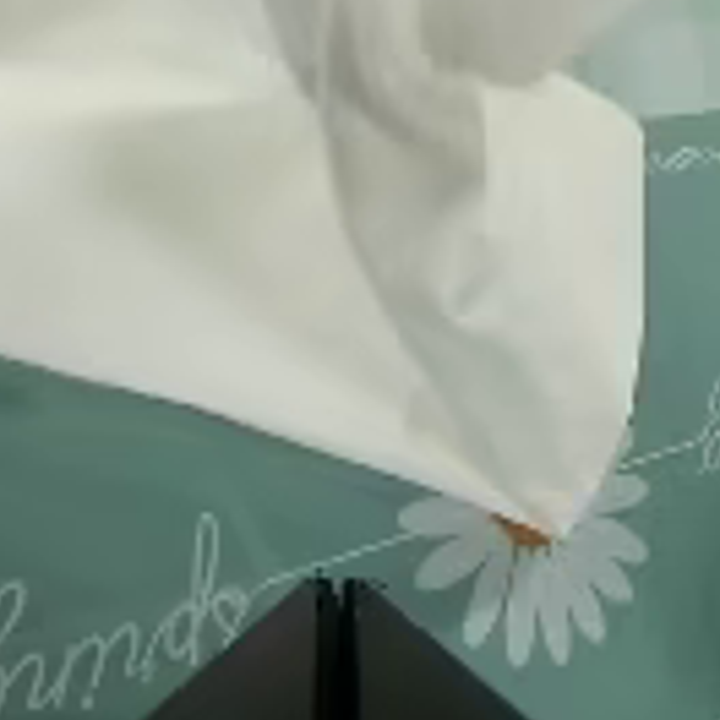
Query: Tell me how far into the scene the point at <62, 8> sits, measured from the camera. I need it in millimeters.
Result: 398
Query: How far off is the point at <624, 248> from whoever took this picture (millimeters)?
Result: 510
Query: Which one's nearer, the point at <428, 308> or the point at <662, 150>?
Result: point at <428, 308>
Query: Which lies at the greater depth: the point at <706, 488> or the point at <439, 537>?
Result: point at <706, 488>
